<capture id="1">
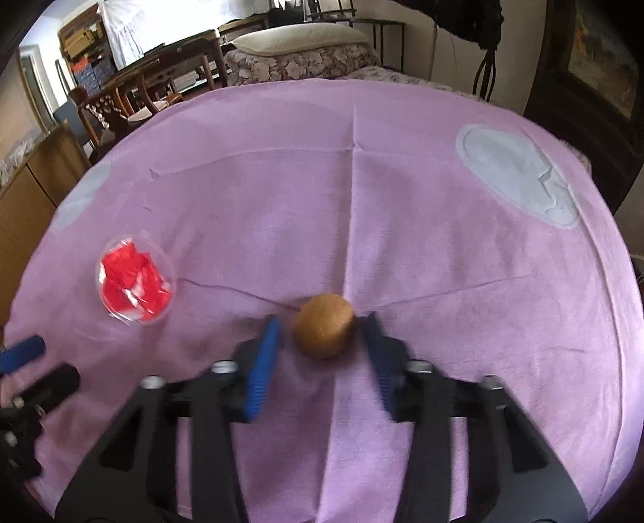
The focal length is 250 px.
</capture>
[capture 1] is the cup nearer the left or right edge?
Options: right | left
left
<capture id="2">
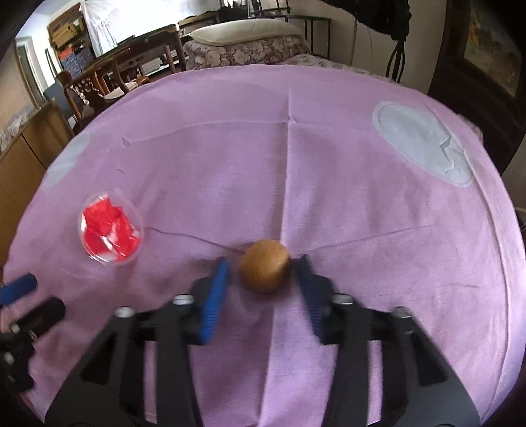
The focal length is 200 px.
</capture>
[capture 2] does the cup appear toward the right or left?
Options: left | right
left
